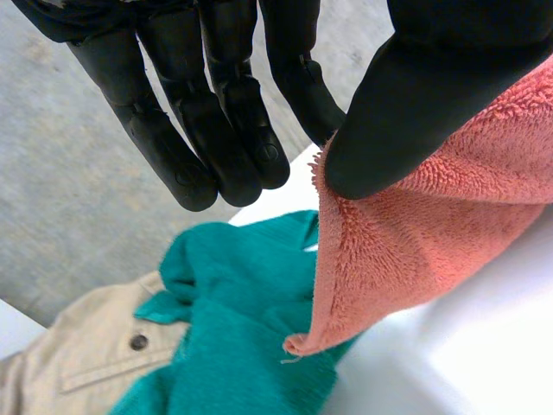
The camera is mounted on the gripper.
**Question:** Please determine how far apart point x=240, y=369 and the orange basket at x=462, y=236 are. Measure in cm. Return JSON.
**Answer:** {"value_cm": null}

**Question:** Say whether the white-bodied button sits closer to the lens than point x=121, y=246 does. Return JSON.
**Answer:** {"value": null}

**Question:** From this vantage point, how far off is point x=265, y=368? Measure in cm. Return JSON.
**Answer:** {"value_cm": 23.4}

